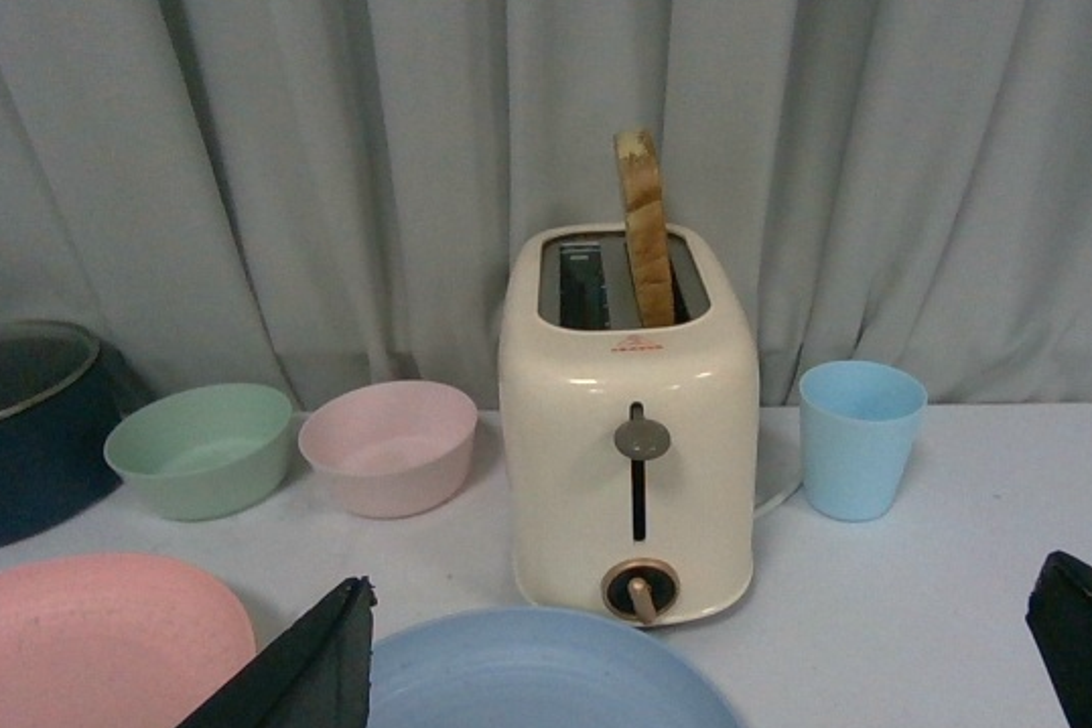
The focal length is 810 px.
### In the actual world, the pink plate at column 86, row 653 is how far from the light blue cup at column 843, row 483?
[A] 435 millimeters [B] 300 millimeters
A

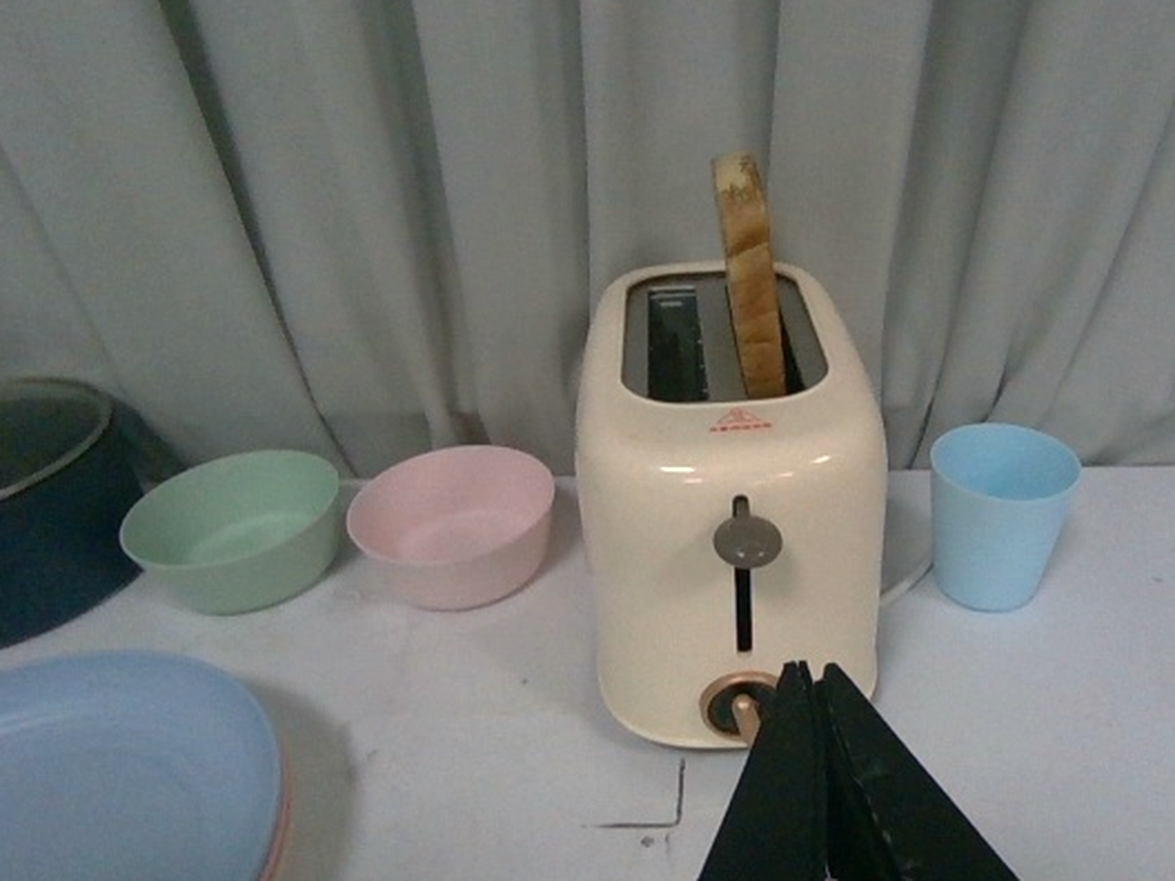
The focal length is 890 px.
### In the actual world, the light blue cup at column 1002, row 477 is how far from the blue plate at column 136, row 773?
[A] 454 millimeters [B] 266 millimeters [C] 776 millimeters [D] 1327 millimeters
A

